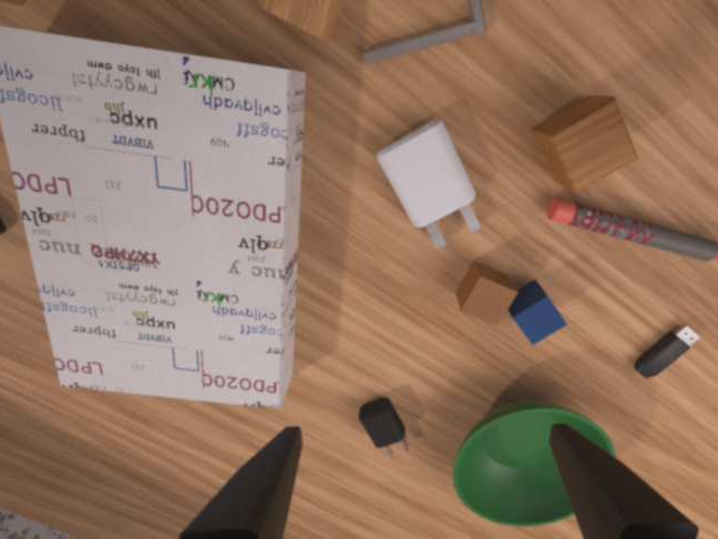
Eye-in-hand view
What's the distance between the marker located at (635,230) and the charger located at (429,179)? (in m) approximately 0.124 metres
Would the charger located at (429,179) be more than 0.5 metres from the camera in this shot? nope
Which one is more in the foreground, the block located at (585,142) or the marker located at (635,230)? the block
